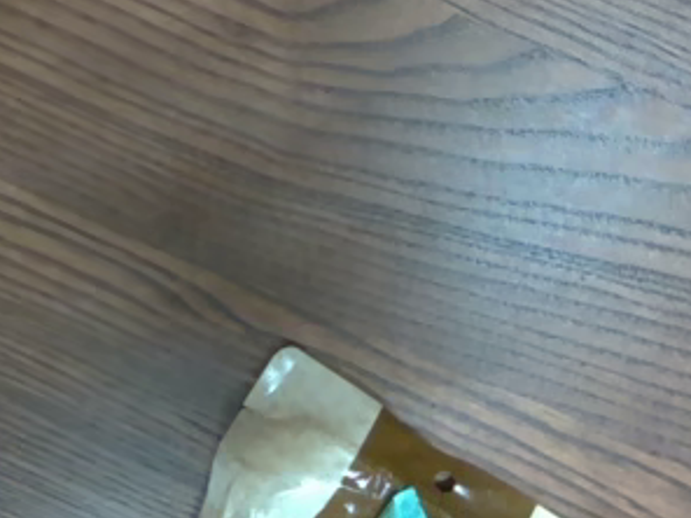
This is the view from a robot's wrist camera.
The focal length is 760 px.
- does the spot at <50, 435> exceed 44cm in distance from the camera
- no
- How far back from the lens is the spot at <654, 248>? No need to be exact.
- 28cm
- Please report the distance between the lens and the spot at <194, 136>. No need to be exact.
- 27cm
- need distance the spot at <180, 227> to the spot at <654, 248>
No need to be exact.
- 17cm
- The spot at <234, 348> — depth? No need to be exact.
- 28cm
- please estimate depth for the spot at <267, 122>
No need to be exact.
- 27cm
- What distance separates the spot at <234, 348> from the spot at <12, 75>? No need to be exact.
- 13cm
